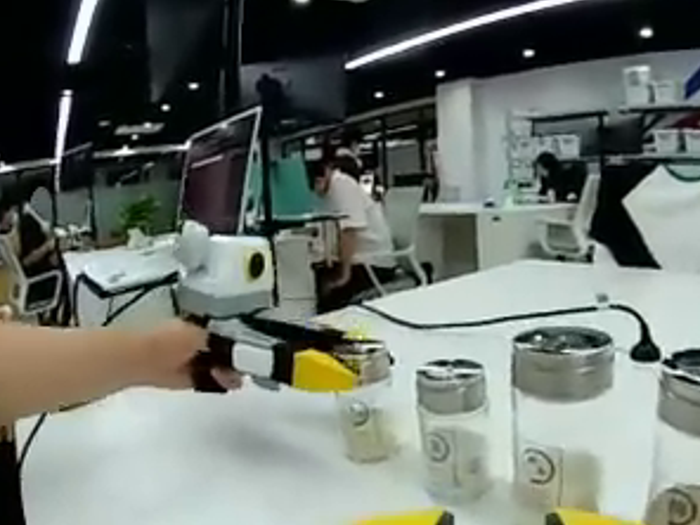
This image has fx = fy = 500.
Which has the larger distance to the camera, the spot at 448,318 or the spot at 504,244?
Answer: The spot at 504,244
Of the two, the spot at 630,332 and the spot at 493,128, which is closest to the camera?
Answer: The spot at 630,332
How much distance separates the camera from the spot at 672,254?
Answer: 993 mm
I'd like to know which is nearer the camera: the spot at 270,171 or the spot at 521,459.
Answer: The spot at 521,459
